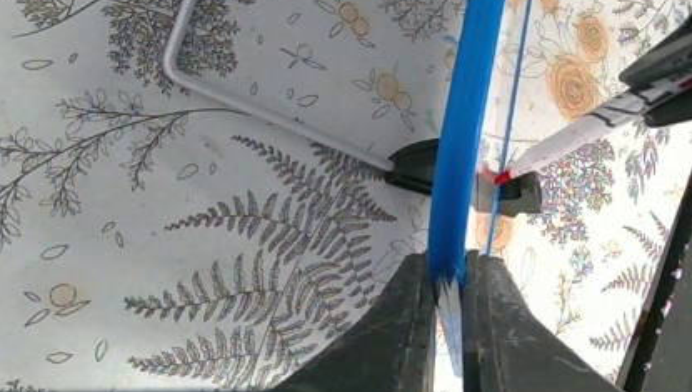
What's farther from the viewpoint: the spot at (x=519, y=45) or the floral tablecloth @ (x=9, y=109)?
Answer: the spot at (x=519, y=45)
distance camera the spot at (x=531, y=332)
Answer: 9.5 centimeters
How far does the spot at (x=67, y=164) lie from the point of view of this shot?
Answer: 25.5 centimeters
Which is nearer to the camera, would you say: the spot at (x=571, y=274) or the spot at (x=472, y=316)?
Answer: the spot at (x=472, y=316)
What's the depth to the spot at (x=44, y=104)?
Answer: 25.4 centimeters
